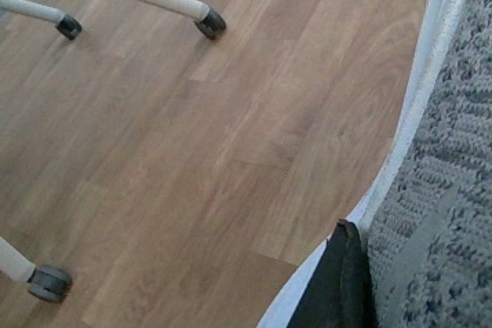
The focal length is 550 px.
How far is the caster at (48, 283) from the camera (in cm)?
76.7
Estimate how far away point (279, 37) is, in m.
0.906
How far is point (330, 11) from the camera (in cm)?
88.1
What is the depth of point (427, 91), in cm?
9.8
